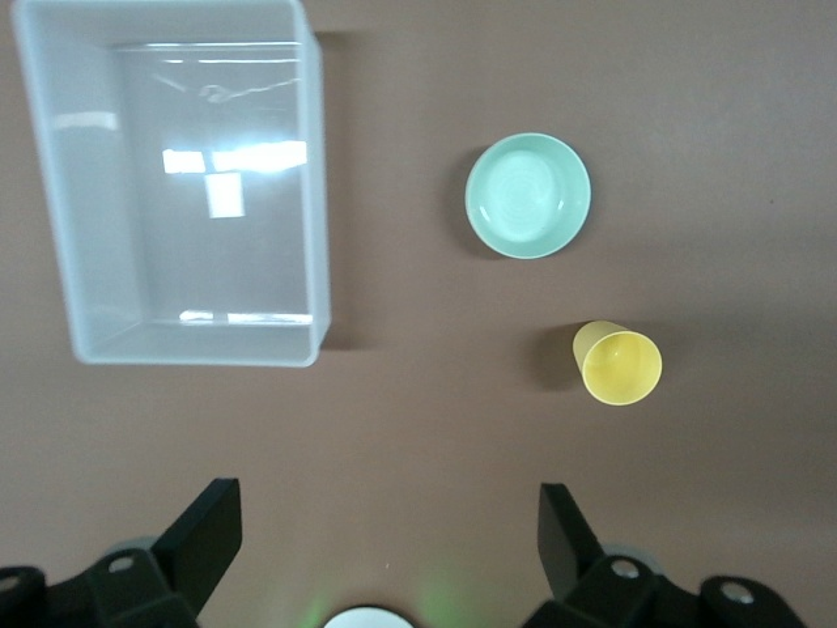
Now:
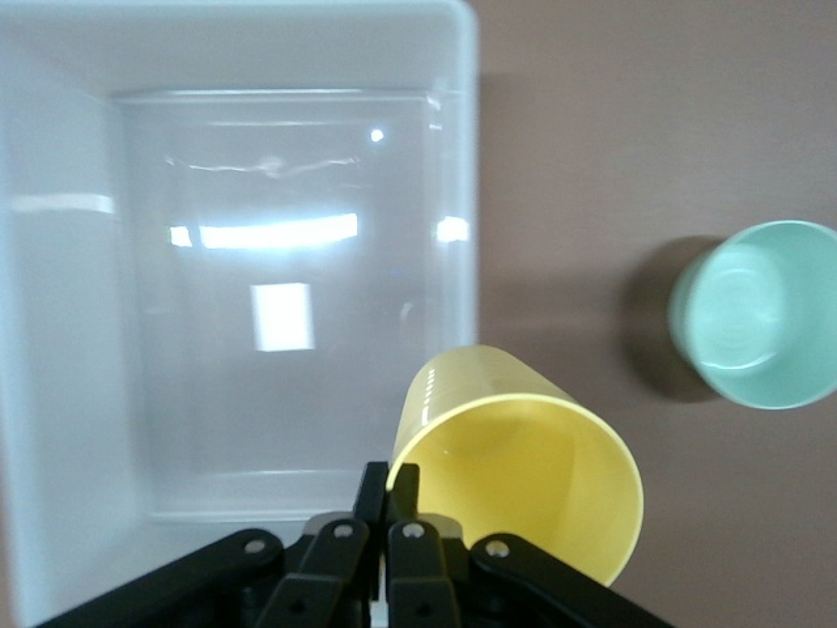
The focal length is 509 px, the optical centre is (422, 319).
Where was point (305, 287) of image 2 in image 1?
[238, 175]
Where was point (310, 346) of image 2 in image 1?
[243, 214]
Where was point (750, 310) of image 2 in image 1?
[532, 197]
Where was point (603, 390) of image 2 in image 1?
[432, 249]
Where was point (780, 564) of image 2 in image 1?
[552, 371]
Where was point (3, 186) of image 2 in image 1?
[50, 107]
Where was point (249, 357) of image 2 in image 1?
[205, 222]
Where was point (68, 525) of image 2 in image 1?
[99, 310]
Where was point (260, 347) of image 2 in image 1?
[212, 215]
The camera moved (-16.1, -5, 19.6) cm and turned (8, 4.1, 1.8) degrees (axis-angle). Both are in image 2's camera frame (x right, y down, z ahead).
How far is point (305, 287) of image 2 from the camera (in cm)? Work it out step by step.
Same point in image 1: (238, 175)
Lens distortion: small
With the camera's turn undone = (238, 175) rotated by (-8, -4.1, -1.8) degrees = (198, 253)
Parallax in x = 198 - 305 = -107 px
Pixels from centre = 198 - 422 = -224 px
Depth = (focal length × move right - pixels from centre × move ahead) / parallax = (509 × (-16.1) - (-224) × 19.6) / (-107) = (-8194.9 - (-4390.4)) / (-107) = -3804.5 / (-107) = 35.6 cm
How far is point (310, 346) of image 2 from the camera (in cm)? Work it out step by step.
Same point in image 1: (243, 214)
Lens distortion: small
With the camera's turn undone = (243, 214) rotated by (-8, -4.1, -1.8) degrees = (202, 291)
Parallax in x = 202 - 310 = -108 px
Pixels from centre = 202 - 422 = -220 px
Depth = (focal length × move right - pixels from centre × move ahead) / parallax = (509 × (-16.1) - (-220) × 19.6) / (-108) = (-8194.9 - (-4312)) / (-108) = -3882.9 / (-108) = 36.0 cm
